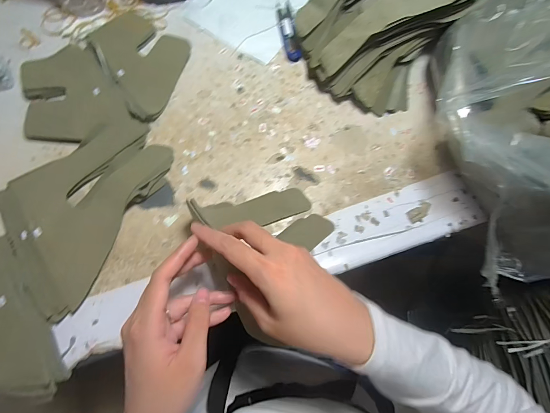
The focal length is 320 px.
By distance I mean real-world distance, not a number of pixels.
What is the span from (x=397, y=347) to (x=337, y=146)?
8.88 inches

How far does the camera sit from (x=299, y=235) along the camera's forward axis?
35.1cm

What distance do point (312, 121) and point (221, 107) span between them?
11.6 centimetres

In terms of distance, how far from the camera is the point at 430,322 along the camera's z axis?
2.154 feet

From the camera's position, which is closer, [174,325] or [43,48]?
[174,325]

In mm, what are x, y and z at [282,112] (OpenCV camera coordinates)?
(9, -120, 391)

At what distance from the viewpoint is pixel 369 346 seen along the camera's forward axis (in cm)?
22.9

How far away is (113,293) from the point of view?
0.32 metres

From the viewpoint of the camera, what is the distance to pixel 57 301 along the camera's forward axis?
0.30 m

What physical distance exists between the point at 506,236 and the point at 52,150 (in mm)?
511

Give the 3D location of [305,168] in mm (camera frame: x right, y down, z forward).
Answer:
(35, -46, 373)

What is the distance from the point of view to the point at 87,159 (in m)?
0.34

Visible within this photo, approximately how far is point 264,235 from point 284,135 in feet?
0.55

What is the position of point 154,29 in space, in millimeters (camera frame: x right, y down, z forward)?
(-164, -241, 401)

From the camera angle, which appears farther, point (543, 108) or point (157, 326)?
point (543, 108)

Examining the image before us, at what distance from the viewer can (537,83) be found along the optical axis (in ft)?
0.84

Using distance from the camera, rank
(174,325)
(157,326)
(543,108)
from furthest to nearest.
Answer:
1. (543,108)
2. (174,325)
3. (157,326)

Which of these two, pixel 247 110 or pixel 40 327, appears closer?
pixel 40 327

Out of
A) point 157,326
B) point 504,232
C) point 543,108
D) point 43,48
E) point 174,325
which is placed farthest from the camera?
point 43,48

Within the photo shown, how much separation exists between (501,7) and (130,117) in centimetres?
41.5

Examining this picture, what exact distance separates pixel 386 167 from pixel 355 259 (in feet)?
0.39

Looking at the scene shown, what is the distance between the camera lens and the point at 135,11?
409mm

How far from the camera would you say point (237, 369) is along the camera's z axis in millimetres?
406
